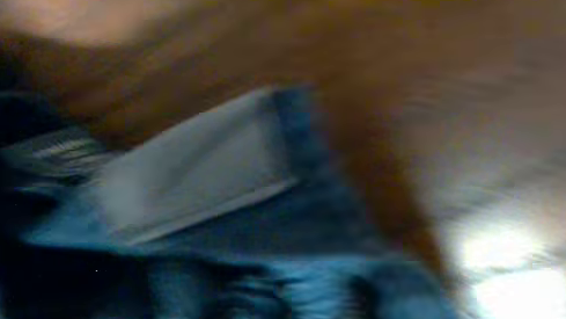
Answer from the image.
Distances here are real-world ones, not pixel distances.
straight-line distance point (267, 158) to point (4, 12) = 5.1 centimeters
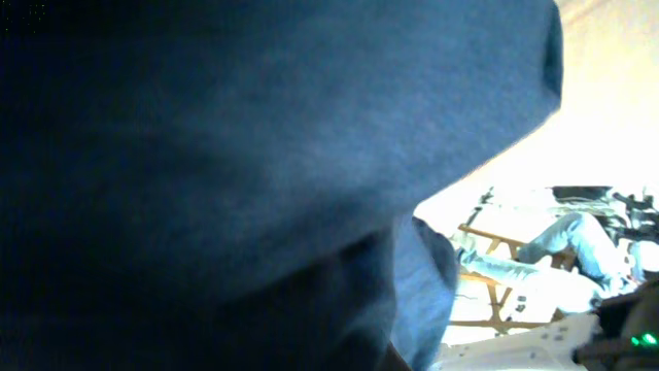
straight-line distance point (588, 138) to point (532, 161) = 10.9 centimeters
